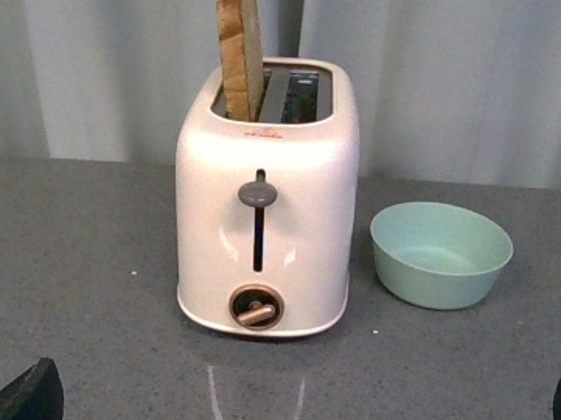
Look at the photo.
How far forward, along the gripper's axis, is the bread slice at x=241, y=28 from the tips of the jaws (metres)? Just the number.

0.369

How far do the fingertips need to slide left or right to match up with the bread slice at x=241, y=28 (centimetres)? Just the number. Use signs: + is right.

-1.3

